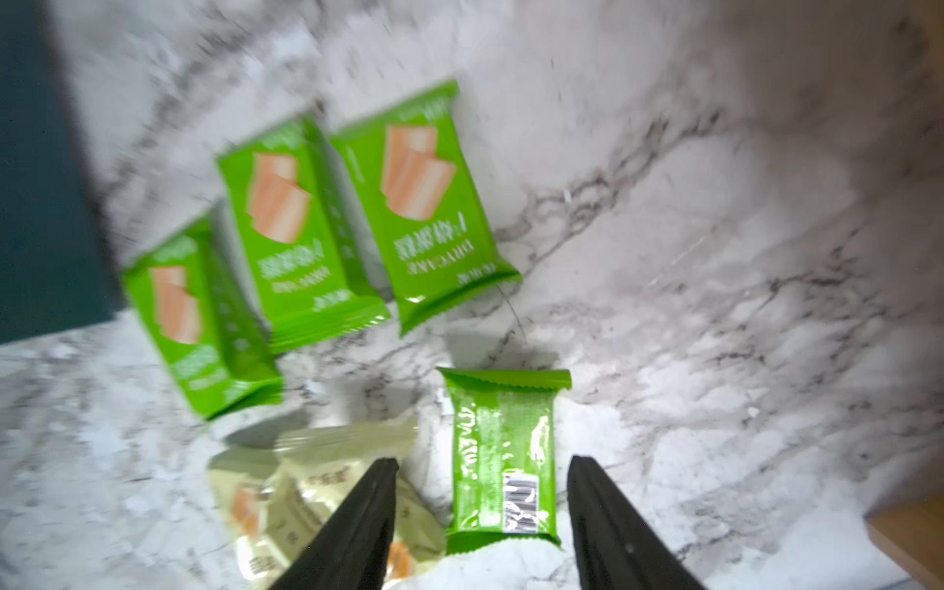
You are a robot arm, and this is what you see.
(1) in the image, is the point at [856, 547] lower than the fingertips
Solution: yes
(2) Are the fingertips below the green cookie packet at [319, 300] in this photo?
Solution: yes
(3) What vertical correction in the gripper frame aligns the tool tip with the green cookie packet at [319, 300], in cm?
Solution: up: 2.6 centimetres
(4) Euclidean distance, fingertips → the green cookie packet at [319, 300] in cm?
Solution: ~8.7 centimetres
